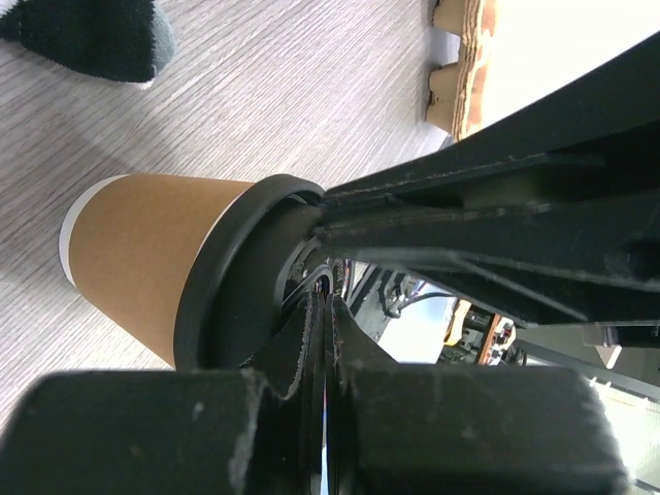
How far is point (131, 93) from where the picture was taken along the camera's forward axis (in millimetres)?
176

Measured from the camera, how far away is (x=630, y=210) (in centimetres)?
7.7

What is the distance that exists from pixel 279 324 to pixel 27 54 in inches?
5.14

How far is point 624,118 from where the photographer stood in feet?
0.265

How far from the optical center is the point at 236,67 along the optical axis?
224 mm

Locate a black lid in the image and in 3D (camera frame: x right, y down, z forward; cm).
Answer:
(222, 278), at (-3.0, 0.8, 11.3)

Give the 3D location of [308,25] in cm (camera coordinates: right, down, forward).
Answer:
(-1.5, -14.9, 26.7)

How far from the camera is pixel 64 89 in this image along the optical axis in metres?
0.153

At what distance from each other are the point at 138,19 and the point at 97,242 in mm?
82

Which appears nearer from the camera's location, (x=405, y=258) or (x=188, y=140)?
(x=405, y=258)

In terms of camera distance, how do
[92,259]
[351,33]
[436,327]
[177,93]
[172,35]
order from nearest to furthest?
[92,259] → [172,35] → [177,93] → [351,33] → [436,327]

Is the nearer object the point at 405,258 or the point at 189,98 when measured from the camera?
the point at 405,258

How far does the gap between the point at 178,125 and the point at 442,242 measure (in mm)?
158

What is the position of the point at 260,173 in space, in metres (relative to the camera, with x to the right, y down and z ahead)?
(-0.046, -0.050, 0.264)

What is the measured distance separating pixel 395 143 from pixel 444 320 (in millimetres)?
655

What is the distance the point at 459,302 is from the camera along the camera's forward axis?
104.5cm

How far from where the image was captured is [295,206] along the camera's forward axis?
13.6 cm

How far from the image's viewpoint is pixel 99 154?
0.562ft
